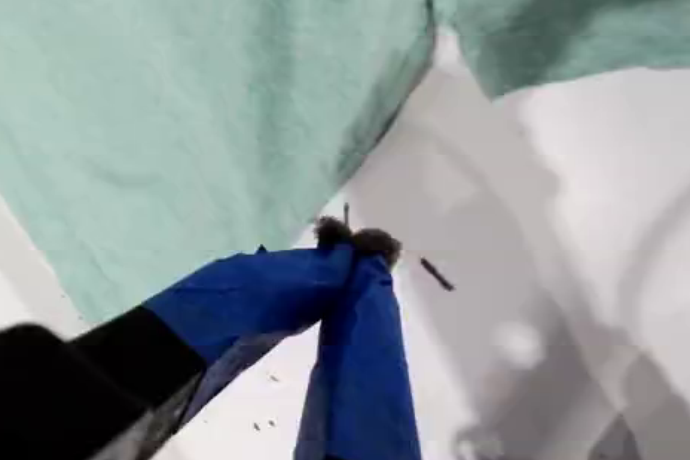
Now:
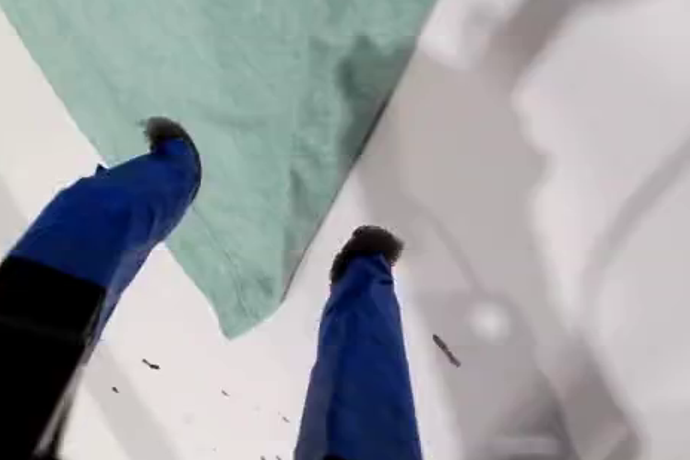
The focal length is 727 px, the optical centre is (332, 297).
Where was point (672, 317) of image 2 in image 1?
[676, 192]
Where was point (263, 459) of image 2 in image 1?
[257, 426]
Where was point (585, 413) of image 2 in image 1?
[594, 327]
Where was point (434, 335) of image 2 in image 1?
[423, 260]
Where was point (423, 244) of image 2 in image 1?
[393, 160]
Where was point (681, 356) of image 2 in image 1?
out of view
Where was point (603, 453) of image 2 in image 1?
[618, 374]
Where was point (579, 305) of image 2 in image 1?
[570, 201]
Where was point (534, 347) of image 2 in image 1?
[528, 259]
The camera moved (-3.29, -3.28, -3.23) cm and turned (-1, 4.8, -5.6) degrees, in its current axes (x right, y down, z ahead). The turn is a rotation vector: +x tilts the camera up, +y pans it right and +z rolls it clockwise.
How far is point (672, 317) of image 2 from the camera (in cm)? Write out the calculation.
Same point in image 1: (676, 192)
Lens distortion: small
Without the rotation = (676, 192) rotated by (1, -4.8, 5.6) degrees = (614, 213)
Parallax in y = 213 - 317 = -104 px
Pixels from centre = 213 - 297 = -84 px
Depth = (focal length * move down - pixels from centre * move ahead) / parallax = (727 * (-3.28) - (-84) * (-3.23)) / (-104) = (-2384.56 - 271.32) / (-104) = -2655.88 / (-104) = 25.5 cm
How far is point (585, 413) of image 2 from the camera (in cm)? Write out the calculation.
Same point in image 1: (594, 327)
Lens distortion: small
Without the rotation = (594, 327) rotated by (1, -4.8, 5.6) degrees = (524, 336)
Parallax in y = 336 - 413 = -77 px
Pixels from centre = 336 - 297 = 39 px
Depth = (focal length * move down - pixels from centre * move ahead) / parallax = (727 * (-3.28) - 39 * (-3.23)) / (-77) = (-2384.56 - (-125.97)) / (-77) = -2258.59 / (-77) = 29.3 cm
